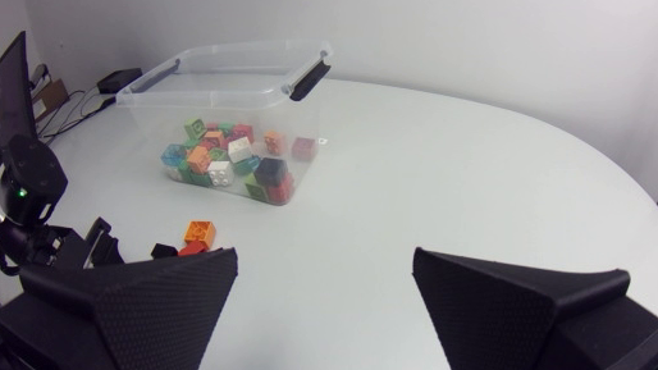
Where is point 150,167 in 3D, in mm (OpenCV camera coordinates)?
(-346, -34, 489)

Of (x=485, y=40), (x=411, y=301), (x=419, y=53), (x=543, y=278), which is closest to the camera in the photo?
(x=543, y=278)

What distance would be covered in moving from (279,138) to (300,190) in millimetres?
117

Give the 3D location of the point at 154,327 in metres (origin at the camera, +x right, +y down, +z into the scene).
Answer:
(-0.040, 0.033, 0.052)

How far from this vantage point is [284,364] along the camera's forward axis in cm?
23.9

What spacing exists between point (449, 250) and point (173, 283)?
0.320 metres

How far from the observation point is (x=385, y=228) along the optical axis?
35.2 centimetres

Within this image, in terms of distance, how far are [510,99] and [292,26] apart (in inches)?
22.02

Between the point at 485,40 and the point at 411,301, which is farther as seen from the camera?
the point at 485,40

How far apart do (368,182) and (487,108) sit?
37.2 cm

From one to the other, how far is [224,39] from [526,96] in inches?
32.66

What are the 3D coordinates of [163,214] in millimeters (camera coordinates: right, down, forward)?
(-254, 46, 394)

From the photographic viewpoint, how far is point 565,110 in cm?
50.3

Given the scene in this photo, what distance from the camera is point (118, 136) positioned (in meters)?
0.607

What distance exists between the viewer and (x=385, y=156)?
45.5cm

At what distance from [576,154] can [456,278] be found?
597 mm

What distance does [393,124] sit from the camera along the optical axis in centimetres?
52.4

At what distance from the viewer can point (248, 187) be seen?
0.387m

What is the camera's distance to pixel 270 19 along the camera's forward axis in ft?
2.171

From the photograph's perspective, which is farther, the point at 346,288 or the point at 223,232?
the point at 223,232

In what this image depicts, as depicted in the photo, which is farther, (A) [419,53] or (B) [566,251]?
(A) [419,53]

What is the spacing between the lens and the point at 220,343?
0.253 meters

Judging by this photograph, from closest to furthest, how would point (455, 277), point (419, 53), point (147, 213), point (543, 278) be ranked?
point (543, 278)
point (455, 277)
point (147, 213)
point (419, 53)
